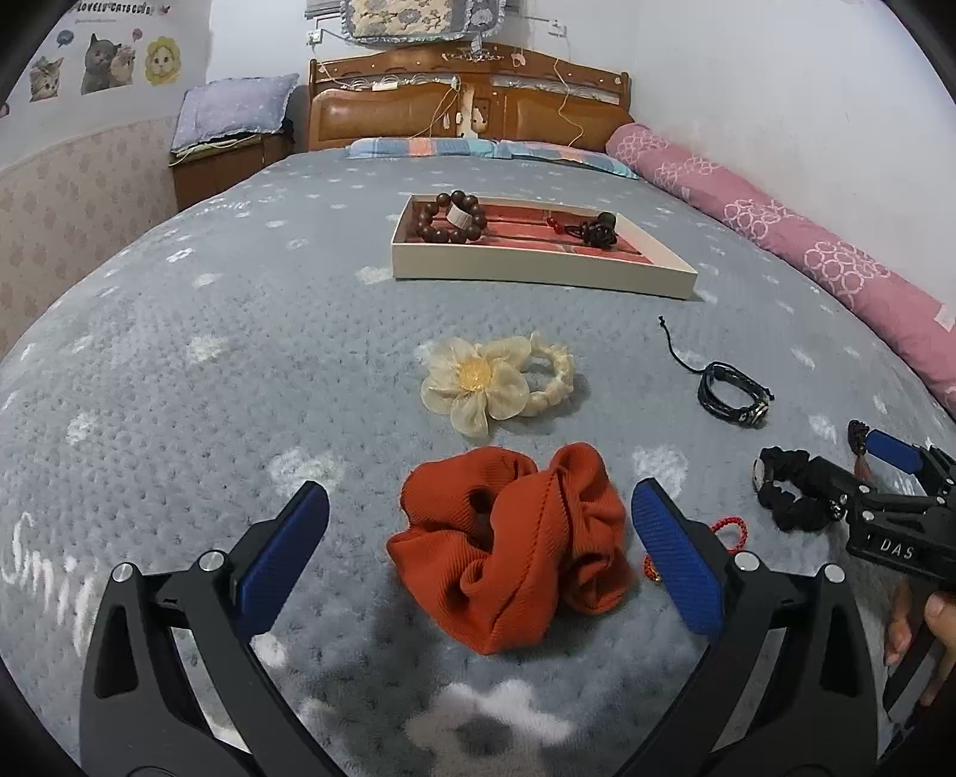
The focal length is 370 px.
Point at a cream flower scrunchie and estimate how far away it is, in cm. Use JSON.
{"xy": [476, 381], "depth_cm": 19.8}
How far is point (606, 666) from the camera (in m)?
0.099
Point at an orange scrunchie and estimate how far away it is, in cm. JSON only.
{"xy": [489, 581], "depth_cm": 8.9}
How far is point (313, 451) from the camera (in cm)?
17.5
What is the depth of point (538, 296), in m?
0.325
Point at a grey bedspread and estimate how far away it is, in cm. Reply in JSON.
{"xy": [247, 352], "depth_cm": 23.0}
